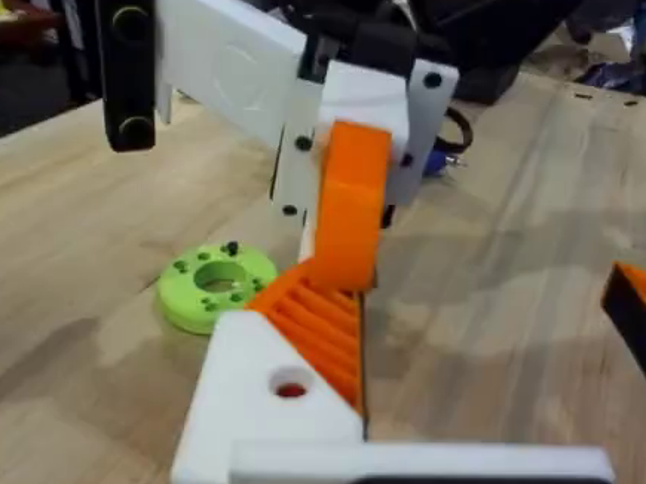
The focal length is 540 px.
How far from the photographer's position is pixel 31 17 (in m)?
1.451

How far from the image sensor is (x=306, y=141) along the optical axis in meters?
0.246

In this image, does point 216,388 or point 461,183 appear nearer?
point 216,388

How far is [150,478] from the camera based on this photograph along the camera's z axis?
301mm

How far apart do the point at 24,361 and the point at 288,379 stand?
29.4 centimetres

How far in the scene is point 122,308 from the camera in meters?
0.412

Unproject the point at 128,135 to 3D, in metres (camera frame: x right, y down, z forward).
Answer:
(-0.114, -0.062, 0.327)

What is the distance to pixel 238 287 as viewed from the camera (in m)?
0.405

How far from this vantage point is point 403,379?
361 millimetres

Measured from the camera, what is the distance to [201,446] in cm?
12.0

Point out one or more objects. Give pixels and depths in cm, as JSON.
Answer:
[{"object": "white holder", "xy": [385, 106], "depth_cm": 19.4}, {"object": "table", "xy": [526, 233], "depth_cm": 50.9}, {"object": "green disc", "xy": [217, 285], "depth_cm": 43.0}]

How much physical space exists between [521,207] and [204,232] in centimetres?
31.9

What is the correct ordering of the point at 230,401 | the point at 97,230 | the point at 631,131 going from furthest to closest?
the point at 631,131, the point at 97,230, the point at 230,401

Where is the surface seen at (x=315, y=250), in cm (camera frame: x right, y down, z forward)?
(-0.2, 0.3, 16.7)

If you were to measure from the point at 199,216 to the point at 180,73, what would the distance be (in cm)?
23.6

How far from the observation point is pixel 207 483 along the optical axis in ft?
0.376

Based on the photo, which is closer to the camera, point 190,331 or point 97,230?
point 190,331

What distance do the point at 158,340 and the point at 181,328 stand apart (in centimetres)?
1.8
